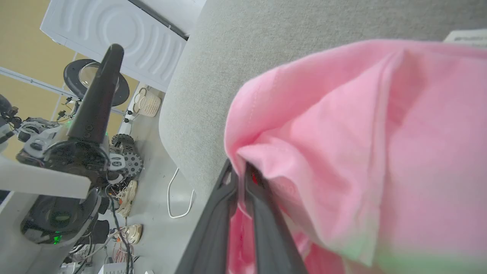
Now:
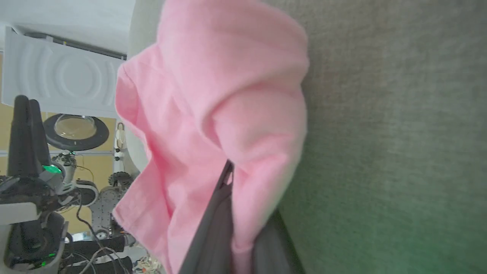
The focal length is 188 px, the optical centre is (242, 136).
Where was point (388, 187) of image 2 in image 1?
out of view
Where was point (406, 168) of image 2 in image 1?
out of view
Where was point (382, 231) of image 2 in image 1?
out of view
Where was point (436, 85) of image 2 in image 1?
out of view
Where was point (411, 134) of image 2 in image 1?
out of view
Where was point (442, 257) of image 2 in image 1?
out of view
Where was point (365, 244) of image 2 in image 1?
out of view
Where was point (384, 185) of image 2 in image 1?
out of view
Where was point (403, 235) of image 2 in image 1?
out of view
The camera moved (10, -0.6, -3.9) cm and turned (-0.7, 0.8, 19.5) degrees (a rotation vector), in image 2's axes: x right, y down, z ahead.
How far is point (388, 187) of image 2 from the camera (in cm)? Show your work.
In image 1: out of view, so can't triangulate
Estimated depth ≈ 7.5 cm
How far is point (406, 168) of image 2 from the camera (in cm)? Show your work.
In image 1: out of view, so can't triangulate
Estimated depth ≈ 7.0 cm
